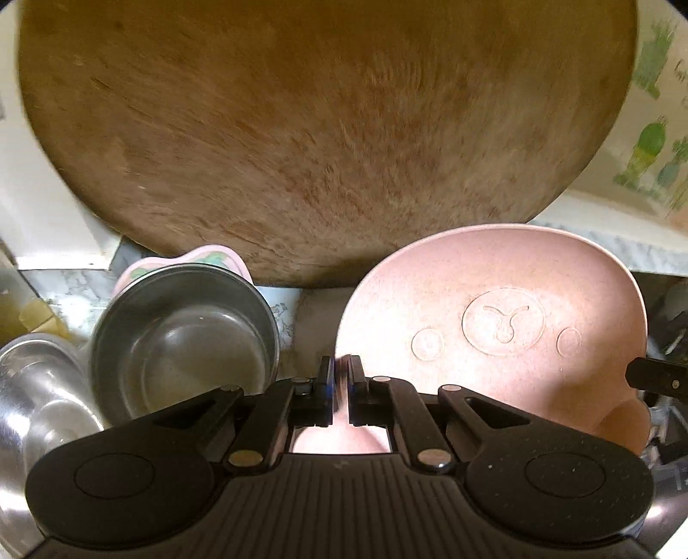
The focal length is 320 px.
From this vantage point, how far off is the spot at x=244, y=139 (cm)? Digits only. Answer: 15.4
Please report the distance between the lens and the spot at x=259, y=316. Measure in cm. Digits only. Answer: 19.1
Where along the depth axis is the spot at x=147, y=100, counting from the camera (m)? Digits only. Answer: 0.120
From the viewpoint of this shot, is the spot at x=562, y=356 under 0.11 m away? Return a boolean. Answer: false
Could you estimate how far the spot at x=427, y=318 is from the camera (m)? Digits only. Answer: 0.181
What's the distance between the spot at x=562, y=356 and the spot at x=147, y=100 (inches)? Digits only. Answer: 11.0
